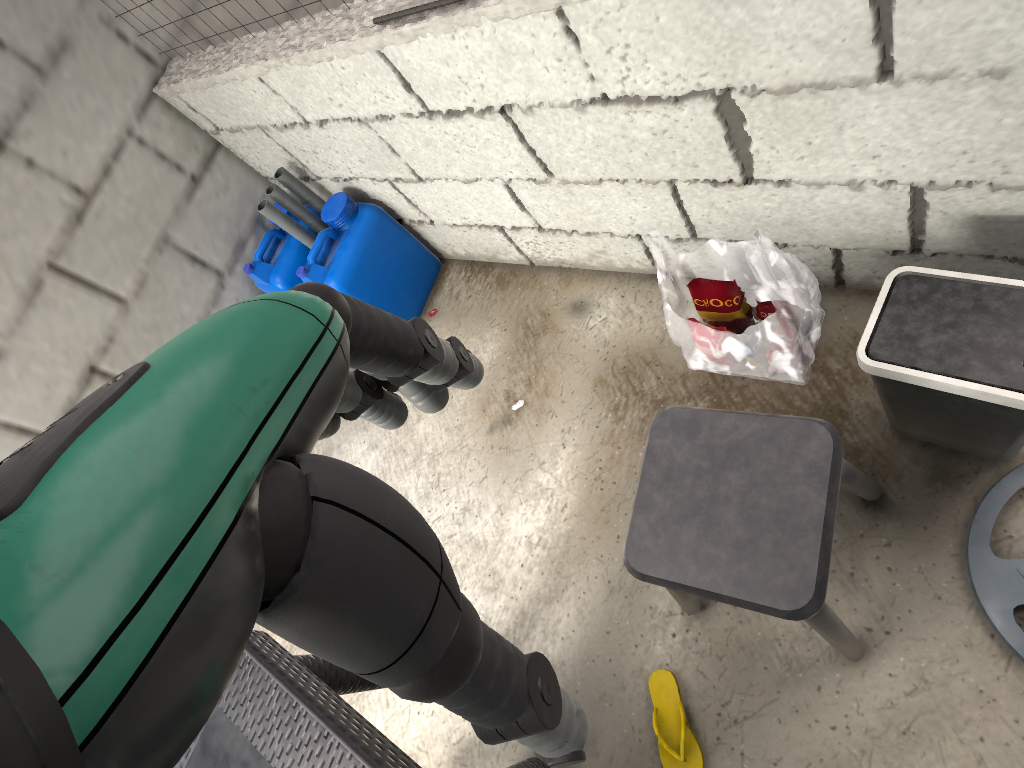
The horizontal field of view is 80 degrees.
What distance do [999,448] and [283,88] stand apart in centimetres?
160.7

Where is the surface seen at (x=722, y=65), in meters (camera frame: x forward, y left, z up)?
(0.901, -0.310, 0.468)

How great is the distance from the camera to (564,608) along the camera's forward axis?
1383mm

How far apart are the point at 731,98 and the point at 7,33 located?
164.6 cm

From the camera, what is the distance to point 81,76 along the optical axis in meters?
1.566

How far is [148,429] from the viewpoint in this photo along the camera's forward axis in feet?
0.277

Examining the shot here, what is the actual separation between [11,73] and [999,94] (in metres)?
1.969

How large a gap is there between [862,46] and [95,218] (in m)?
1.785

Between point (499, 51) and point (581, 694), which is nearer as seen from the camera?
point (499, 51)

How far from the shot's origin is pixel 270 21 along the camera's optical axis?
191.2 cm

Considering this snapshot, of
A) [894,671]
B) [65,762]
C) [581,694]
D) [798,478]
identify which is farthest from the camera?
[581,694]

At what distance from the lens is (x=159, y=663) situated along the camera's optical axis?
68 millimetres

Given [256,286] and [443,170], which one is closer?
[443,170]

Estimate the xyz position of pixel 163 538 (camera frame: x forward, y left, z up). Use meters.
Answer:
(0.074, 0.042, -0.019)

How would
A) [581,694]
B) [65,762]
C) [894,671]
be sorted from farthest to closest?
[581,694], [894,671], [65,762]

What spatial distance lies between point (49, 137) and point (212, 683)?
195.6cm

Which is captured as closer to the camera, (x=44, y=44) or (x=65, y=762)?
(x=65, y=762)

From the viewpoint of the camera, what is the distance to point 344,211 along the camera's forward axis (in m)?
1.753

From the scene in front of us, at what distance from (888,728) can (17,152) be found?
2207mm

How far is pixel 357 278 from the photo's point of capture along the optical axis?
1777 millimetres

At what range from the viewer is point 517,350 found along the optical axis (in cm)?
174.3

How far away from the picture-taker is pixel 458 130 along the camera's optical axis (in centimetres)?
131.6

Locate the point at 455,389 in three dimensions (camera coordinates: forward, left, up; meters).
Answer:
(1.809, 0.167, -0.016)
